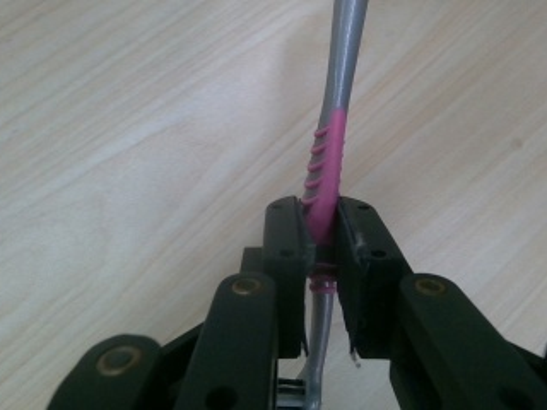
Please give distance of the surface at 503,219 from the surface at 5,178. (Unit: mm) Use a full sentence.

The 3D distance between the surface at 503,219 and the surface at 5,178 comes to 224 millimeters.

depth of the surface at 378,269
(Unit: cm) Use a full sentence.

Relative to the camera, the surface at 378,269 sits at a depth of 7.4 centimeters.

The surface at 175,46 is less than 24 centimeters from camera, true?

Yes.

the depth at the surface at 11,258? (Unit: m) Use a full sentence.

The distance between the lens and the surface at 11,258 is 0.147 meters.

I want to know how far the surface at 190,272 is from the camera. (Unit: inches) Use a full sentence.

Seen from the camera, the surface at 190,272 lies at a depth of 6.3 inches.

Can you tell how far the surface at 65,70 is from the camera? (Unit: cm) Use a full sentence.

The surface at 65,70 has a depth from the camera of 14.9 centimeters.

